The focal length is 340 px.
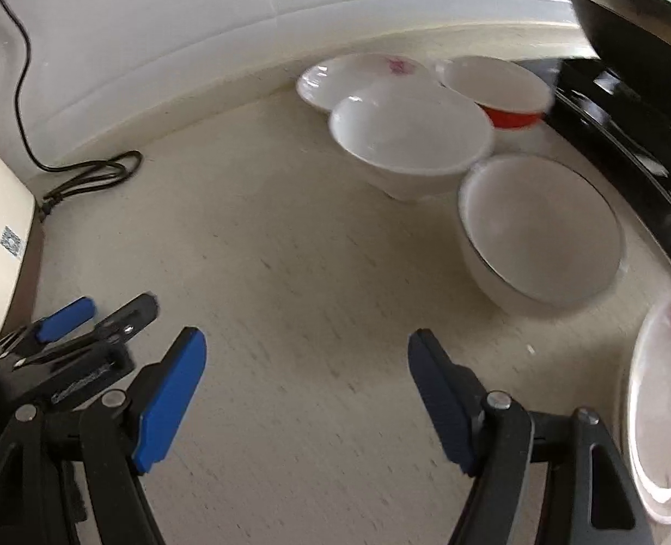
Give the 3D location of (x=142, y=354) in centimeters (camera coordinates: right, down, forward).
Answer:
(-14.7, 6.6, 22.4)

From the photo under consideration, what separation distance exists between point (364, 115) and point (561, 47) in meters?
0.568

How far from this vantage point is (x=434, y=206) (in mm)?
263

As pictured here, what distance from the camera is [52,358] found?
13.1 centimetres

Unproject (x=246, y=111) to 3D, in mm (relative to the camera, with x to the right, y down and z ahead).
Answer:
(-111, -206, 384)

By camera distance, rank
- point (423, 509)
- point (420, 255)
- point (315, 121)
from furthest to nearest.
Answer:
point (315, 121) → point (420, 255) → point (423, 509)

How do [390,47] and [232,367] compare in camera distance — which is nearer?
[232,367]

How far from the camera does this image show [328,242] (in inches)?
10.13

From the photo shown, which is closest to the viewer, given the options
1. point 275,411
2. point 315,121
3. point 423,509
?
point 423,509

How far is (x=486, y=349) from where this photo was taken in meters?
0.195

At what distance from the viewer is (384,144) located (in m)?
0.241

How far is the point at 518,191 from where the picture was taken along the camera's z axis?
18.5 centimetres

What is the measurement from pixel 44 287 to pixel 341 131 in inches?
13.82

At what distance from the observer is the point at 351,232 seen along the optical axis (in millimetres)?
259

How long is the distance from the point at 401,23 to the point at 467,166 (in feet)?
1.141

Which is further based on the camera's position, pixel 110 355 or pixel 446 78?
pixel 446 78

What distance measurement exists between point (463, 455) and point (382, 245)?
19.1 centimetres

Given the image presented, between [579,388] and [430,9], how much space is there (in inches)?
19.45

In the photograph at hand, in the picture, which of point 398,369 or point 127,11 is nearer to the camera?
point 398,369

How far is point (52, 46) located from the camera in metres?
0.224

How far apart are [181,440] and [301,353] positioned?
0.333ft

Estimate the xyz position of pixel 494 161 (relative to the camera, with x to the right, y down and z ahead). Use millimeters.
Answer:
(97, -65, 179)

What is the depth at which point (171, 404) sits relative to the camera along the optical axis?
0.081 m
